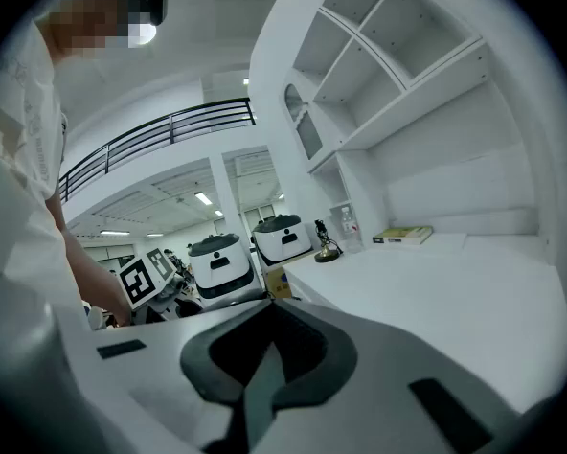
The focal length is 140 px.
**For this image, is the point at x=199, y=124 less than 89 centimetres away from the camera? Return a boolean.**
false

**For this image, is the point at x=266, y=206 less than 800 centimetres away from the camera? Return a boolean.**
true

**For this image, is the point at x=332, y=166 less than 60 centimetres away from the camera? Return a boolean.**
false

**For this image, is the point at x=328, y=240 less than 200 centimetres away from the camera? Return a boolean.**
true

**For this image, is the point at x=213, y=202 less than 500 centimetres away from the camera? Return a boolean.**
true

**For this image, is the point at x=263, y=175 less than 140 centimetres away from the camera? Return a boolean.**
false

